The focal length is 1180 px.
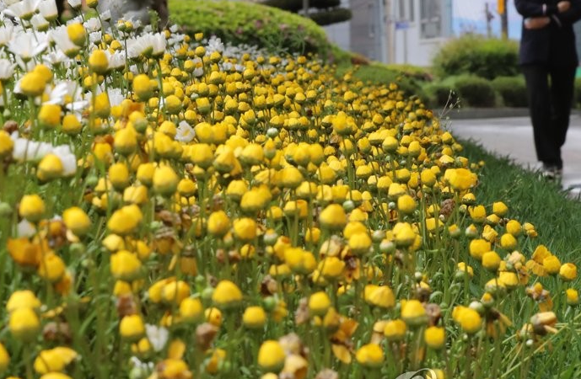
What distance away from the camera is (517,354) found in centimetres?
234

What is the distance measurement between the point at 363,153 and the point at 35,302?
2.10 meters

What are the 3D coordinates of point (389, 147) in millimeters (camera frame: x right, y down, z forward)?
(263, -112, 3160)

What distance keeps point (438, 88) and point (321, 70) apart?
54.0 ft

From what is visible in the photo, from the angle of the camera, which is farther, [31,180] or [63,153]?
[31,180]

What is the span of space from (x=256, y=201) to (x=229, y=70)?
336 cm

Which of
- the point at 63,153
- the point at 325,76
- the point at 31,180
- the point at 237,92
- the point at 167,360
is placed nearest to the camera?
the point at 167,360

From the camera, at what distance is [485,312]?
2163 mm

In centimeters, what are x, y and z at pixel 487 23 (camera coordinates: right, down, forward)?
(1113, -940, 6672)

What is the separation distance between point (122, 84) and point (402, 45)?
2909 inches

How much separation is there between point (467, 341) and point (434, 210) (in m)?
1.34

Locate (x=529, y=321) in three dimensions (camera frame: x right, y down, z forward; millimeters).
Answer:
(460, 253, 2283)

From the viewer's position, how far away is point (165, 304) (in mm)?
1858

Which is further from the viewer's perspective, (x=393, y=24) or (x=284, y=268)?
(x=393, y=24)

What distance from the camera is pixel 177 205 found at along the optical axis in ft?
8.23

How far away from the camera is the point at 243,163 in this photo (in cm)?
232

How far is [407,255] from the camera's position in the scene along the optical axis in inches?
111

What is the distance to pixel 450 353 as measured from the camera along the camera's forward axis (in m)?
2.44

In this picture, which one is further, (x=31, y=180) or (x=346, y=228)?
(x=31, y=180)

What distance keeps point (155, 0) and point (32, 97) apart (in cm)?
844

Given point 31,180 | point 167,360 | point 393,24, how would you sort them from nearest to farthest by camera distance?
point 167,360 → point 31,180 → point 393,24

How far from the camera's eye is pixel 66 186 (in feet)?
8.03

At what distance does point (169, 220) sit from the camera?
2.15 m
